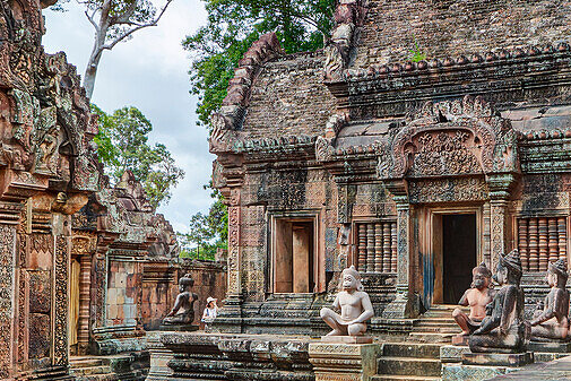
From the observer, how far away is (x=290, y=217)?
15286mm

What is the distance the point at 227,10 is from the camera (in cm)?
2511

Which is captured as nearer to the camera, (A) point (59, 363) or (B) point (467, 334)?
(A) point (59, 363)

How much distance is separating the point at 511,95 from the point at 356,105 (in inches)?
120

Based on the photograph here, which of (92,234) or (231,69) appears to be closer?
(92,234)

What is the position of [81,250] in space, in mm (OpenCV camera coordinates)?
(-2994, 912, 12016)

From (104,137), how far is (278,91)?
48.6ft

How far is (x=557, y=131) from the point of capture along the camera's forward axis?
38.7 feet

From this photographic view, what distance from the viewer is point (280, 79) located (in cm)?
1742

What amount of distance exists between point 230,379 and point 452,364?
466 cm

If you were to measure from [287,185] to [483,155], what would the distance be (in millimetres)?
4427

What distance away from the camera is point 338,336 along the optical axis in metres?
10.7

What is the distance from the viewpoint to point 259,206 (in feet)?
51.1

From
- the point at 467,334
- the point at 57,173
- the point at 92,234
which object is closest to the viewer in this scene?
the point at 57,173

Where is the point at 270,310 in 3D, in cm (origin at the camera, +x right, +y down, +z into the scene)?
(-26, 228, 1471)

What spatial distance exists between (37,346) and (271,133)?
949 cm

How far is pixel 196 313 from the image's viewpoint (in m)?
22.6

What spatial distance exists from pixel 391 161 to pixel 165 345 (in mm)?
4829

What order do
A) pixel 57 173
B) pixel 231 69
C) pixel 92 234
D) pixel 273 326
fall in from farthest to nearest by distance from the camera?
pixel 231 69 > pixel 273 326 > pixel 92 234 > pixel 57 173

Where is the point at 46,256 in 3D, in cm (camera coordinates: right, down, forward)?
(-216, 62, 745)

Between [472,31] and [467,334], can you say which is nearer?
[467,334]

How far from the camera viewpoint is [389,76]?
14.4 meters

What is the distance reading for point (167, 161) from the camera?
3522 cm
